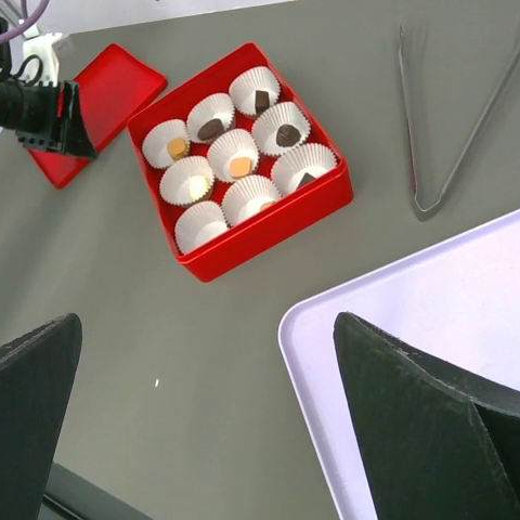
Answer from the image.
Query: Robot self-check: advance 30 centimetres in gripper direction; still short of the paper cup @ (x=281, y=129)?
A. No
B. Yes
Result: B.
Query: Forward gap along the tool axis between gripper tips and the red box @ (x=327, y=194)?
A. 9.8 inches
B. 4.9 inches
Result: A.
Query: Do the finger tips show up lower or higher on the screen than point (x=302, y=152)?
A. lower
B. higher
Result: A.
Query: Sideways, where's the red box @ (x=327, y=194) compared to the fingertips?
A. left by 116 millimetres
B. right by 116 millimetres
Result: B.
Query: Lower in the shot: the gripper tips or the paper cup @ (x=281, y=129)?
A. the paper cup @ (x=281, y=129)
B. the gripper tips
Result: B.
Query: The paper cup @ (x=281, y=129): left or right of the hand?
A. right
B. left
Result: A.
